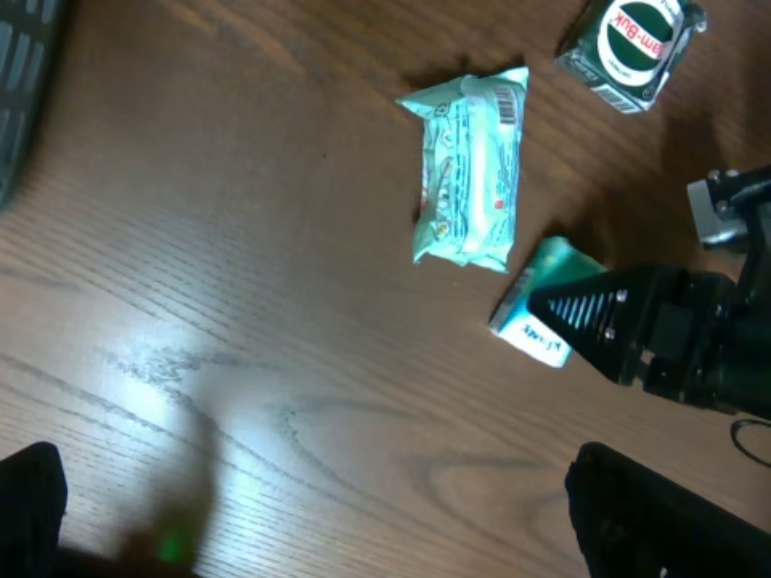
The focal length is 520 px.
<question>In this image, is the teal packet at (471, 109) less than 40 centimetres from the tips of the fingers? (yes/no)</question>
<answer>yes</answer>
